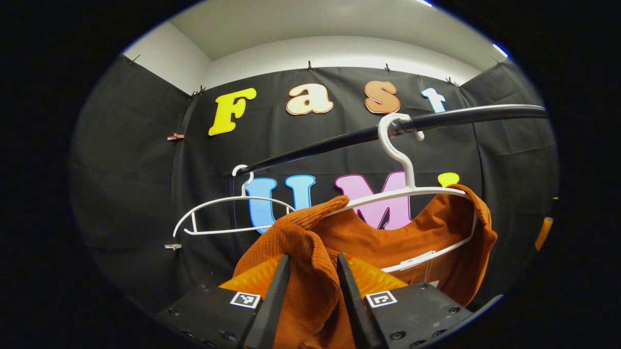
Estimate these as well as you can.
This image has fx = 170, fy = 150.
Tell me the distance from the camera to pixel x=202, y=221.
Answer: 0.705 metres
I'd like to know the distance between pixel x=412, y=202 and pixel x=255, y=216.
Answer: 0.681 metres
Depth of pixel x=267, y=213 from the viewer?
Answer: 0.659 metres
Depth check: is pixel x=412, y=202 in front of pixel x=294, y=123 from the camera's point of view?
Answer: Yes
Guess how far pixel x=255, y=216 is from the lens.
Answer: 0.662 metres
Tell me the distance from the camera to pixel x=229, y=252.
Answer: 0.666 metres
